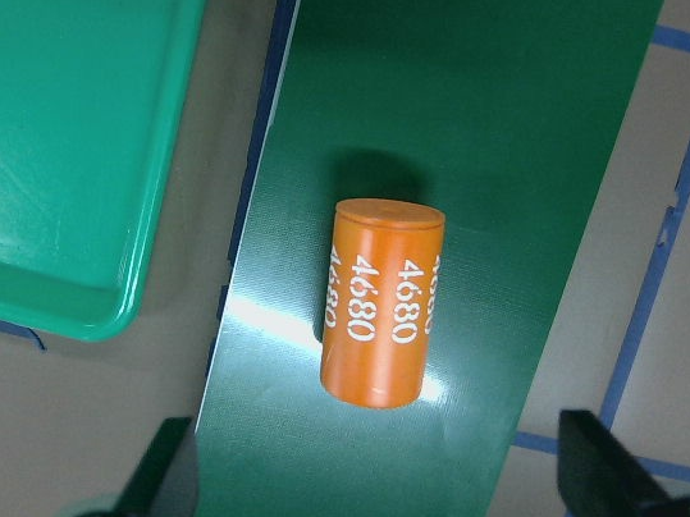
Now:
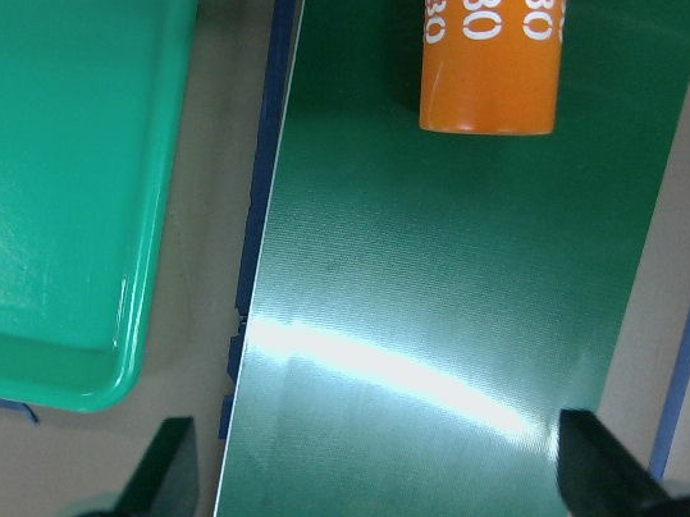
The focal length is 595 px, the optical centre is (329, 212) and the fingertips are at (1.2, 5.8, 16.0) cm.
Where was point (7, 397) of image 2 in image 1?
[17, 322]
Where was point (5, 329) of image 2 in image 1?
[20, 263]
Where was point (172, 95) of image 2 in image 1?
[183, 54]
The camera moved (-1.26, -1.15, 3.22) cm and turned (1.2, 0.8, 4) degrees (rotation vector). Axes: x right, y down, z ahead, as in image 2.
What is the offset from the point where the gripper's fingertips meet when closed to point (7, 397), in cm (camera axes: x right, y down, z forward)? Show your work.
Same point in image 1: (17, 322)
Lens distortion: small
Corrected for the turn = (17, 322) rotated by (-1.2, -0.8, -4) degrees = (14, 358)
Disparity in y = 358 − 397 = -39 px
Pixels from centre = 358 − 212 = 146 px
Depth = (focal length × move down − pixels from centre × move ahead) / disparity = (595 × (-1.15) − 146 × 3.22) / (-39) = (-684.25 − 470.12) / (-39) = -1154.37 / (-39) = 29.6 cm
Right of the camera = (x − centre x) × depth / focal length = (7 − 329) × 29.6 / 595 = -16.0 cm
Down from the camera = (y − centre y) × depth / focal length = (397 − 212) × 29.6 / 595 = 9.2 cm
Offset = (right, down, depth) − fingertips = (-16.0, 9.2, 29.6) − (1.2, 5.8, 16.0) = (-17.2, 3.4, 13.6) cm
Between the fingers? no
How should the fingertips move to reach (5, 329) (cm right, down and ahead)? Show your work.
Same point in image 1: (20, 263)
Lens distortion: small
Corrected for the turn = (20, 263) rotated by (-1.2, -0.8, -4) degrees = (13, 298)
Disparity in y = 298 − 329 = -31 px
Pixels from centre = 298 − 212 = 86 px
Depth = (focal length × move down − pixels from centre × move ahead) / disparity = (595 × (-1.15) − 86 × 3.22) / (-31) = (-684.25 − 276.92) / (-31) = -961.17 / (-31) = 31.0 cm
Right of the camera = (x − centre x) × depth / focal length = (5 − 329) × 31.0 / 595 = -16.9 cm
Down from the camera = (y − centre y) × depth / focal length = (329 − 212) × 31.0 / 595 = 6.1 cm
Offset = (right, down, depth) − fingertips = (-16.9, 6.1, 31.0) − (1.2, 5.8, 16.0) = (-18.1, 0.3, 15.0) cm
Between the fingers? no
